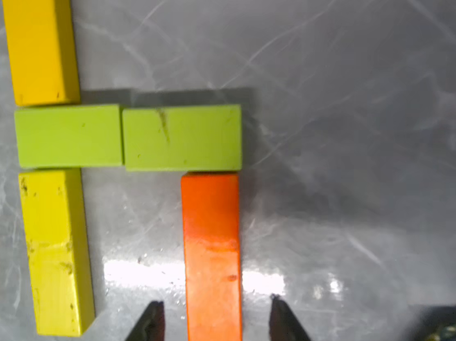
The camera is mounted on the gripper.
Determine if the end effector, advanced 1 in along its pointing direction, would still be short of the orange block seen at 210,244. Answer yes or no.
Yes.
